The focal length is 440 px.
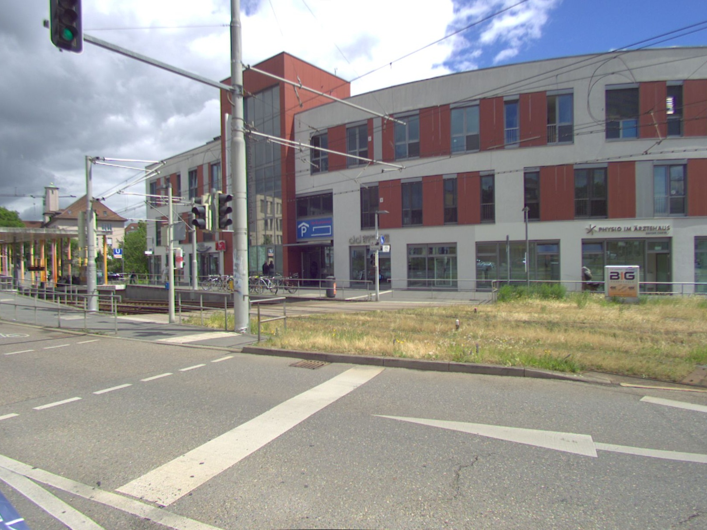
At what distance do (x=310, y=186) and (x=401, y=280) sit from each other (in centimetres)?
934

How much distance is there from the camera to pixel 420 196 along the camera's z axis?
26.5 metres

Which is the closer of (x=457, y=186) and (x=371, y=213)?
(x=457, y=186)

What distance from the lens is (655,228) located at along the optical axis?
23.7 meters

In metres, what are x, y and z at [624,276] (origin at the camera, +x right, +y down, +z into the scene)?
(10.39, 0.42, 17.58)

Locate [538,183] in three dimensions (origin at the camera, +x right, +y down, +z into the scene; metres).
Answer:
(10.07, -4.32, 24.66)

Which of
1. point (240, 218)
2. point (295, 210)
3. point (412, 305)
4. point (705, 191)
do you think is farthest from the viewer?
point (295, 210)

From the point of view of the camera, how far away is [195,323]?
40.2ft

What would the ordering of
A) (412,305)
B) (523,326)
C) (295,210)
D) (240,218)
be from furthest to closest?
(295,210), (412,305), (523,326), (240,218)

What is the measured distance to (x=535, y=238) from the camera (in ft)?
80.7

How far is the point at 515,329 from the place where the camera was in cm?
1029

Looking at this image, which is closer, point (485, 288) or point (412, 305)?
point (412, 305)

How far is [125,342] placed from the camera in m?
9.31

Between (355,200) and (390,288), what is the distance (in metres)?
5.97

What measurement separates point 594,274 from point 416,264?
115 ft

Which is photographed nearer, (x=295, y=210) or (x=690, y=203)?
(x=690, y=203)

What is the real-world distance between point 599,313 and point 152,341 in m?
13.1

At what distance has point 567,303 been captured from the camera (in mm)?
17316

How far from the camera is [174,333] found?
1043 centimetres

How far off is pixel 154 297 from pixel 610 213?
29.3 meters

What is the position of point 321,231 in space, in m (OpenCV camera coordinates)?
(-2.20, -2.24, 30.26)

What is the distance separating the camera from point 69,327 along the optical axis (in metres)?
12.1

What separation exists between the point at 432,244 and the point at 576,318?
1421 centimetres
